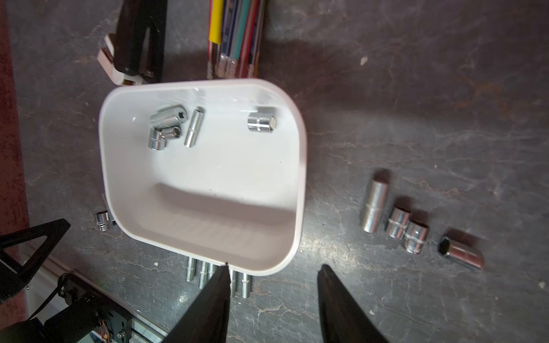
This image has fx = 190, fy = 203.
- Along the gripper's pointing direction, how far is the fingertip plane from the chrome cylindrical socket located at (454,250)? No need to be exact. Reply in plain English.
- The approach-axis offset between the TCP and the chrome cylindrical socket located at (454,250) is 6 centimetres.
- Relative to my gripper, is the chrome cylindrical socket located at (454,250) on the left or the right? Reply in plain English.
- With the gripper as reference, the chrome cylindrical socket located at (454,250) sits to the right.
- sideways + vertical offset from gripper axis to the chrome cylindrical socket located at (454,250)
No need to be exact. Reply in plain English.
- To line the gripper up with the chrome cylindrical socket located at (454,250) in its own frame, it should move 16 centimetres to the right and 5 centimetres down.
